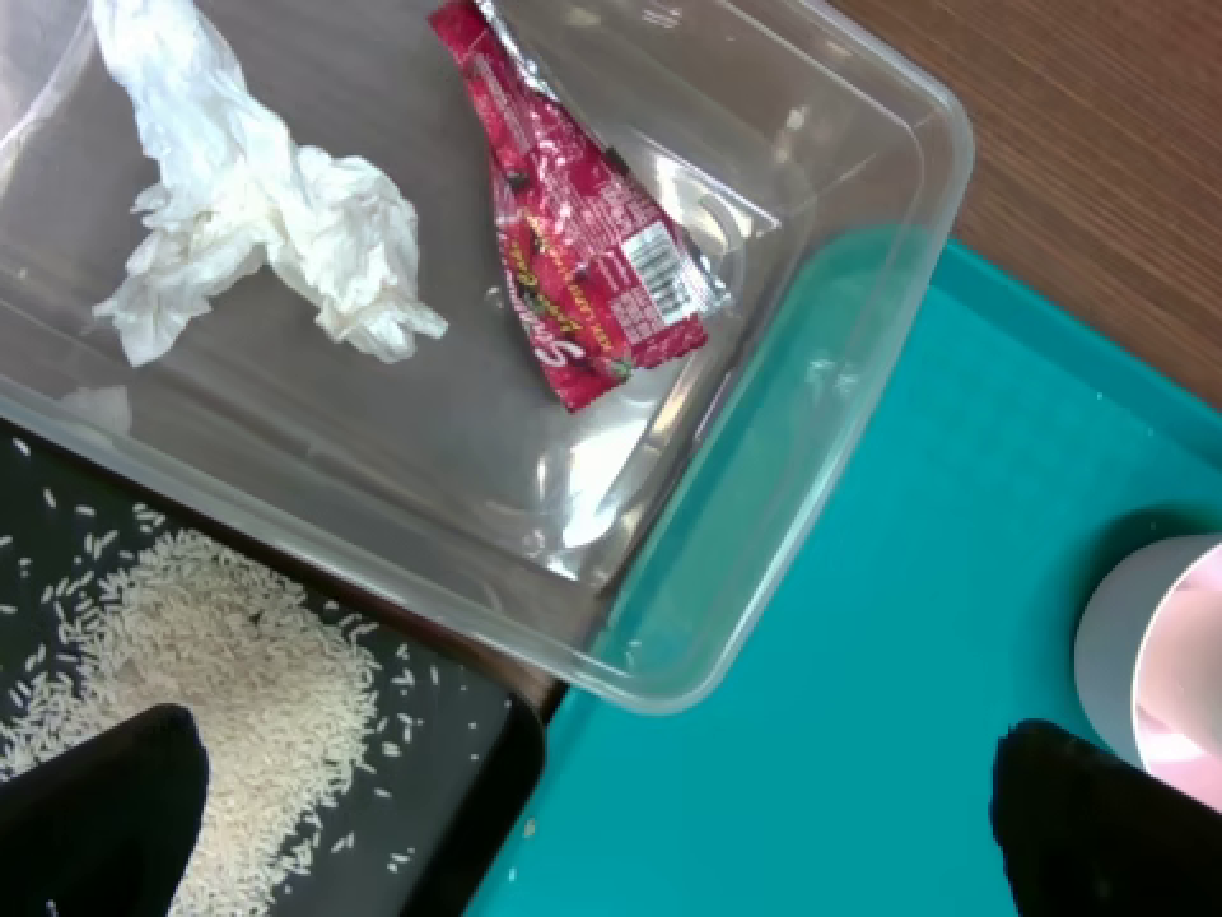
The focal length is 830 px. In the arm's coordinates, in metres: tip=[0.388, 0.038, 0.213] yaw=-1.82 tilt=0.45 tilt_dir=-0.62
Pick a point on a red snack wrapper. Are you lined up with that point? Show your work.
Red snack wrapper: at (614, 289)
Going straight down, the gripper lands at: (499, 528)
Gap right in the picture ~ 0.037 m
Gap up in the picture ~ 0.085 m
Picture right, in the arm's axes = (cos(yaw), sin(yaw)) = (cos(-1.82), sin(-1.82)) = (-0.247, -0.969)
Picture up, in the arm's axes = (-sin(yaw), cos(yaw)) = (0.969, -0.247)
Move = gap right * picture right + gap up * picture up = 0.037 * (-0.247, -0.969) + 0.085 * (0.969, -0.247) = (0.073, -0.057) m
New position = tip + move = (0.388, 0.038) + (0.073, -0.057) = (0.461, -0.019) m
Length of the move = sqrt(0.073**2 + (-0.057)**2) = 0.093 m
Lined up (within 0.02 m)? 0.093 >= 0.02, so no
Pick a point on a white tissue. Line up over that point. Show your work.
White tissue: at (258, 202)
Going straight down, the gripper lands at: (499, 528)
Gap right in the picture ~ -0.072 m
Gap up in the picture ~ 0.102 m
Picture right, in the arm's axes = (cos(yaw), sin(yaw)) = (cos(-1.82), sin(-1.82)) = (-0.247, -0.969)
Picture up, in the arm's axes = (-sin(yaw), cos(yaw)) = (0.969, -0.247)
Move = gap right * picture right + gap up * picture up = -0.072 * (-0.247, -0.969) + 0.102 * (0.969, -0.247) = (0.117, 0.045) m
New position = tip + move = (0.388, 0.038) + (0.117, 0.045) = (0.505, 0.083) m
Length of the move = sqrt(0.117**2 + 0.045**2) = 0.125 m
Lined up before moving (within 0.02 m)? 0.125 >= 0.02, so no
